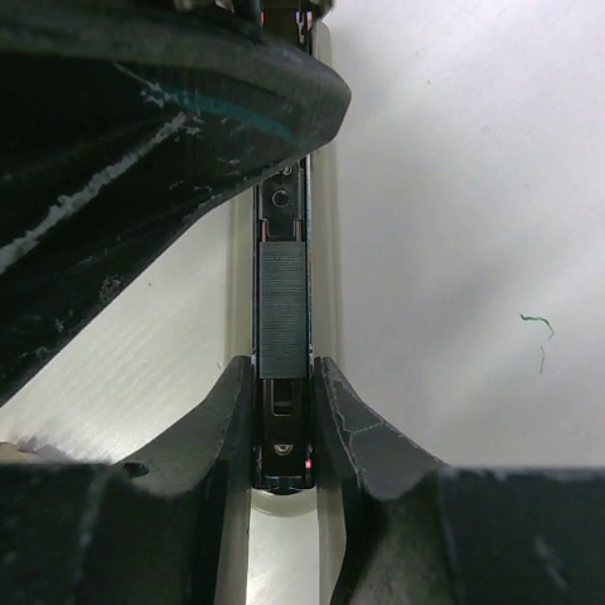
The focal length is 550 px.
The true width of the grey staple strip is 1 centimeter.
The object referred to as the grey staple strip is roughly 3 centimeters long.
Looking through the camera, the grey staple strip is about 13 centimeters away.
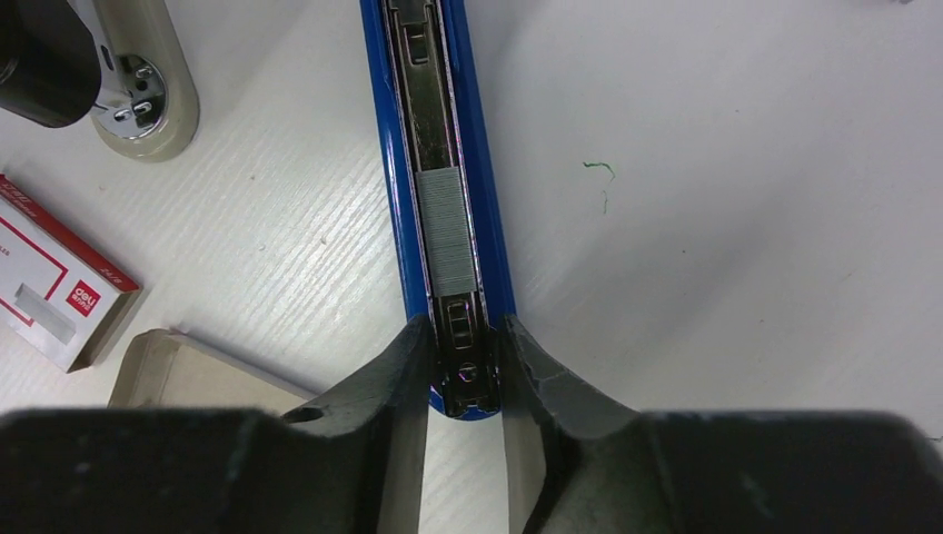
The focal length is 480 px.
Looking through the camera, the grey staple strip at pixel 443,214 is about 14 centimeters away.
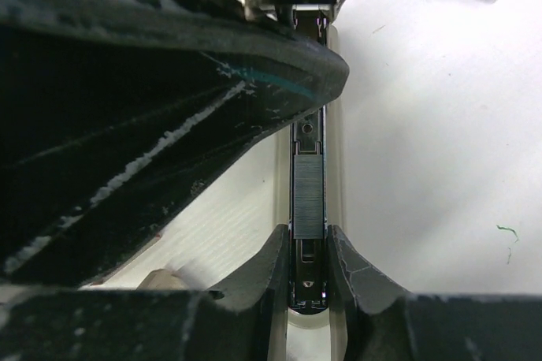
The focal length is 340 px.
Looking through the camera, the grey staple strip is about 14 centimeters away.
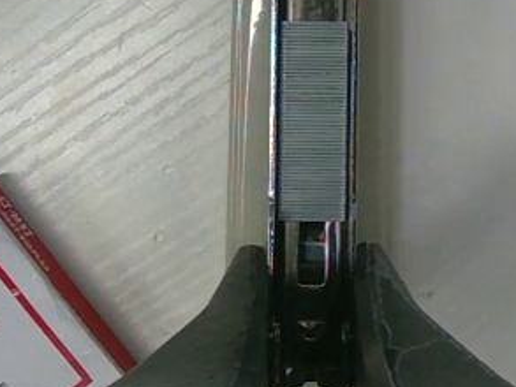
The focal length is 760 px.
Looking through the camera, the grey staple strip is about 13 centimeters away.
